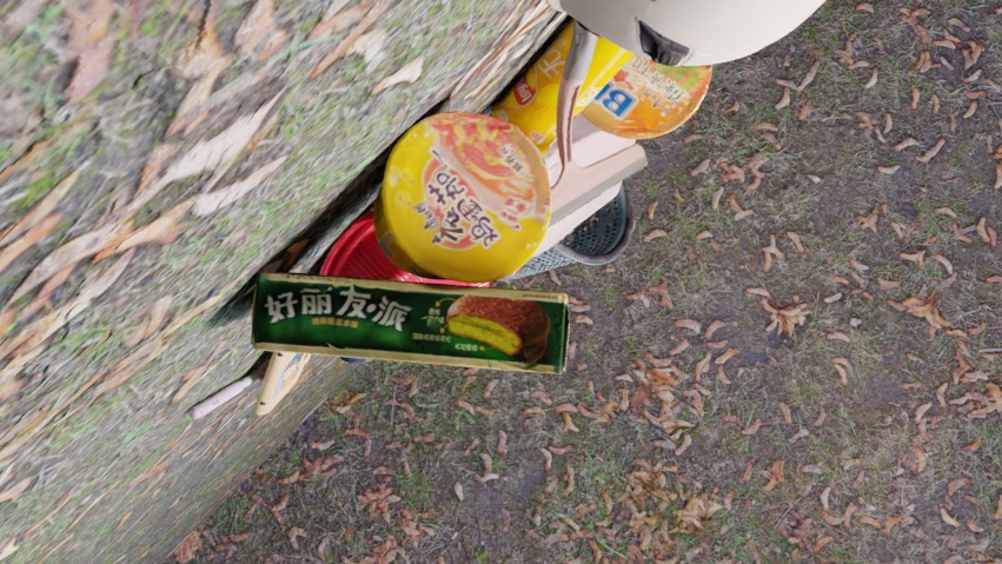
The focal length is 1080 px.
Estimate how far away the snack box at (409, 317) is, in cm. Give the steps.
Edges: (253, 311), (568, 333)
Physical size across the view: about 25.1 cm
Size in the image = sqrt((568 - 253)^2 + (333 - 311)^2) = 316 px
Distance from the camera = focal length * physical size / size in the image = 1080 * 25.1 / 316 = 85.8 cm
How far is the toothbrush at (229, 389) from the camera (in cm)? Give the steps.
Edges: (191, 418), (265, 366)
Physical size across the view: about 9.9 cm
Size in the image = sqrt((265 - 191)^2 + (418 - 366)^2) = 90 px
Distance from the camera = focal length * physical size / size in the image = 1080 * 9.9 / 90 = 118.8 cm
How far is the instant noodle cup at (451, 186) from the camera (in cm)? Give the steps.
Edges: (375, 203), (550, 203)
Physical size across the view: about 14.4 cm
Size in the image = 550 - 375 = 175 px
Distance from the camera = focal length * physical size / size in the image = 1080 * 14.4 / 175 = 88.9 cm
